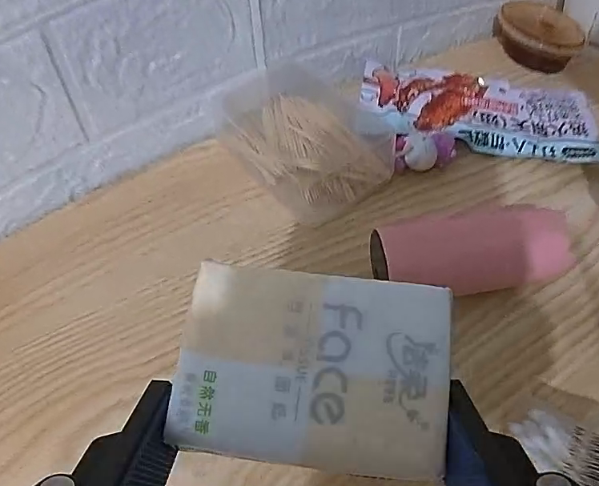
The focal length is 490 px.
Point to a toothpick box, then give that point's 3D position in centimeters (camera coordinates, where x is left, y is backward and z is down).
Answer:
(307, 145), at (-0.4, -26.0, -5.2)

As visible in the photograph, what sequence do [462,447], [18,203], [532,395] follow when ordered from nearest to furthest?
[462,447], [532,395], [18,203]

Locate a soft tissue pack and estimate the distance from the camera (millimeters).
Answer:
[315, 361], 102 millimeters

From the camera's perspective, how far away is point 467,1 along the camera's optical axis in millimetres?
302

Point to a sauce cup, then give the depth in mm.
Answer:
[540,37], 303 mm

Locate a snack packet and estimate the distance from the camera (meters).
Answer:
(484, 113), 0.278 meters

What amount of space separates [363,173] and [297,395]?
17.0 cm

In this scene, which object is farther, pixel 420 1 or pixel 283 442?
pixel 420 1

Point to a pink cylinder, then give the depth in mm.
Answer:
(472, 253), 199 mm

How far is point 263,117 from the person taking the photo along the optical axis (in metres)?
0.274

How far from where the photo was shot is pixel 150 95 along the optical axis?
24.2 centimetres

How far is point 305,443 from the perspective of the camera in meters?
0.095

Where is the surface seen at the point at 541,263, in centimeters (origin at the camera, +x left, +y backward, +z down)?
(-10.8, -20.1, 0.9)

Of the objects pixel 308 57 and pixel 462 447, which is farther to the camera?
pixel 308 57

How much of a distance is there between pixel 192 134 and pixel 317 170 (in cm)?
7.8

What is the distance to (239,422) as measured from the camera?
97mm

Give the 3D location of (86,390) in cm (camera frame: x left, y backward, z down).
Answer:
(9.3, -19.3, 6.3)

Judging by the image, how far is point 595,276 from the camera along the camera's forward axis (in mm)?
218

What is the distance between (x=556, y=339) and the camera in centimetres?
19.9

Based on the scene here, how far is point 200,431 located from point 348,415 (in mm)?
31

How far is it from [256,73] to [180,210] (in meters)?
0.090

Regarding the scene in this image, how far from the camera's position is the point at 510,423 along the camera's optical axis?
179 millimetres
